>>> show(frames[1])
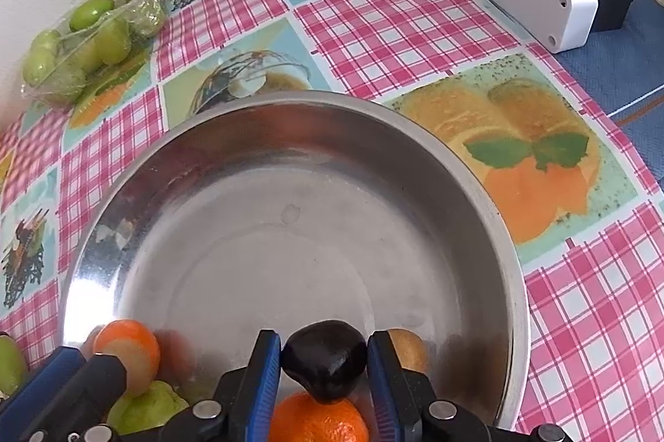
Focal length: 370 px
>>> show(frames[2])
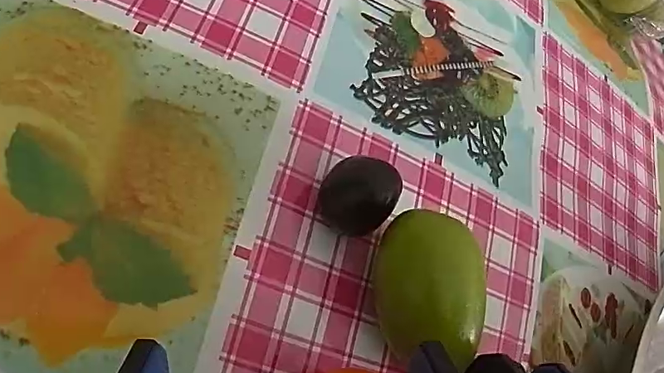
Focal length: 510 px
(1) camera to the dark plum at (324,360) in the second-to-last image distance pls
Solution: Looks like 11.5 cm.
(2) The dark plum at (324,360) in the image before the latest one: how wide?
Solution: About 2.7 cm, judging by the image.
